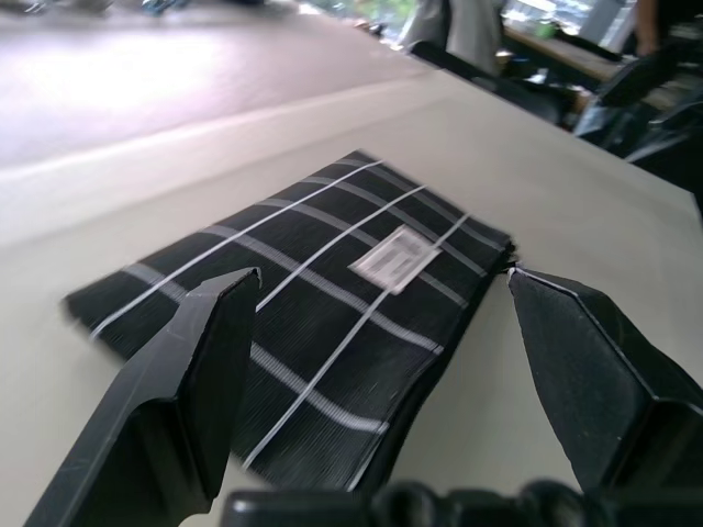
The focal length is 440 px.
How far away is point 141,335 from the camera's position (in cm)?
14.5

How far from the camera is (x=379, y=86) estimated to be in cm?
50.0

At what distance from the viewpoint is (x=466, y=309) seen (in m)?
0.211

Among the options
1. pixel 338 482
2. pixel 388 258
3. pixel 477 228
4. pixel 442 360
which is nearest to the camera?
pixel 338 482

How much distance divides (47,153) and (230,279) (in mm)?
200

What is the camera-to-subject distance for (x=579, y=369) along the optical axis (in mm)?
75

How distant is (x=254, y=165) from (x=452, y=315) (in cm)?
16.4

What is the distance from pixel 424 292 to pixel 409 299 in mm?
11

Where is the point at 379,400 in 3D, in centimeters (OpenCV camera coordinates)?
(1.0, 4.8, 15.5)

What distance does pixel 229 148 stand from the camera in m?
0.289

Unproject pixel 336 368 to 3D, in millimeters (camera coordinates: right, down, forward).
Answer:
(-6, 38, 161)

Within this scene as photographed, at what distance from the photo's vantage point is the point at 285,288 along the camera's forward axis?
0.183m

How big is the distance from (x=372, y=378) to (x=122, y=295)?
96 mm

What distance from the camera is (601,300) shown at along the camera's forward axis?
7.9 centimetres

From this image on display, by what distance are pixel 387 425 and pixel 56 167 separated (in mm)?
207

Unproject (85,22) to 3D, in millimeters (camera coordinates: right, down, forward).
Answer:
(-229, -209, 365)

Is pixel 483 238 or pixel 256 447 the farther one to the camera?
pixel 483 238

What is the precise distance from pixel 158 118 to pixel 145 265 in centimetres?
16.0

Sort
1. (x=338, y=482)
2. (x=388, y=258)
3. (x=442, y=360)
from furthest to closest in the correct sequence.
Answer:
(x=388, y=258), (x=442, y=360), (x=338, y=482)

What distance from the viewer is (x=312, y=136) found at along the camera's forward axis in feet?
1.133

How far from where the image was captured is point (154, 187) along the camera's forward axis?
23.4 centimetres

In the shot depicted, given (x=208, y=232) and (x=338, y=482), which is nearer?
(x=338, y=482)

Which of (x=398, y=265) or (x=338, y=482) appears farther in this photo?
(x=398, y=265)
